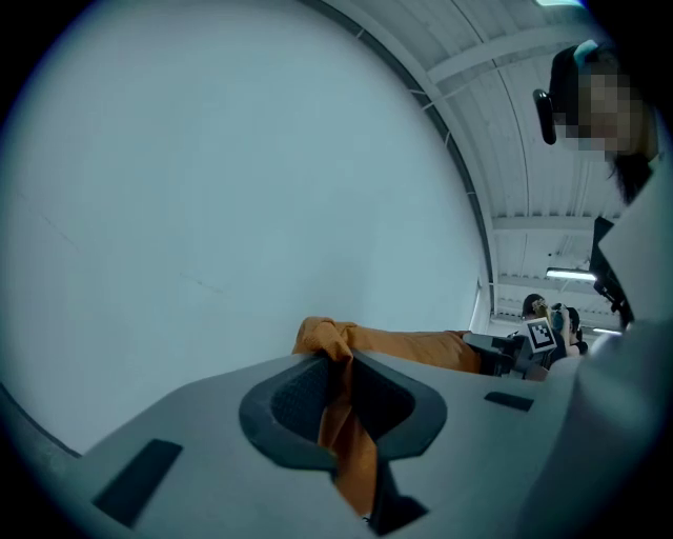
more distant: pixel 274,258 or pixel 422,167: Pixel 422,167.
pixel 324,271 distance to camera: 45.2 cm.
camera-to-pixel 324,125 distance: 42.3 cm.
